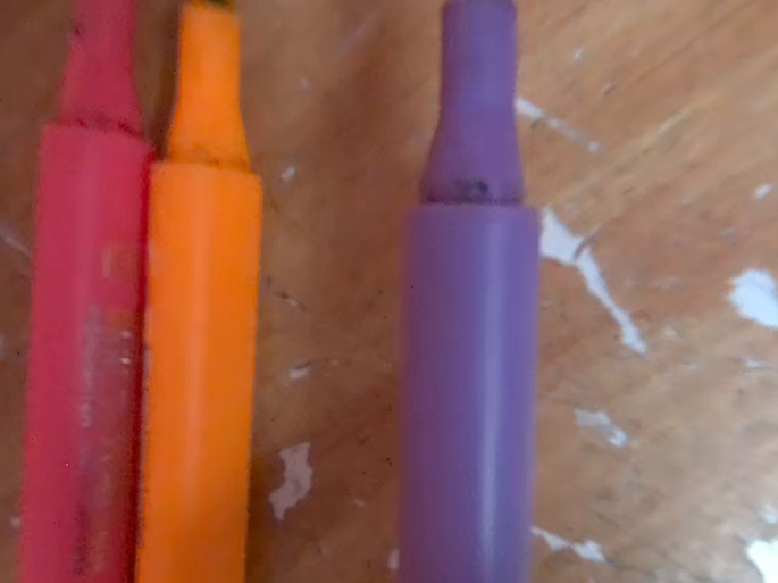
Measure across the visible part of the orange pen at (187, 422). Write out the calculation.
Physical size: about 1.4 cm
Opposite edges: (144, 420), (251, 425)
Apparent size = sqrt((251 - 144)^2 + (425 - 420)^2) = 107 px
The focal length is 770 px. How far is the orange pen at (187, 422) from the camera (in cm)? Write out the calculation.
Depth = focal length * physical size / apparent size = 770 * 1.4 / 107 = 10.1 cm
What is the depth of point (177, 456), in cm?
10.6
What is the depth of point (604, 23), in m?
0.11
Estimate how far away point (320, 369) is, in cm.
11.5
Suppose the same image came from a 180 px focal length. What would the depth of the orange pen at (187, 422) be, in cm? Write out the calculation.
Depth = focal length * physical size / apparent size = 180 * 1.4 / 107 = 2.4 cm
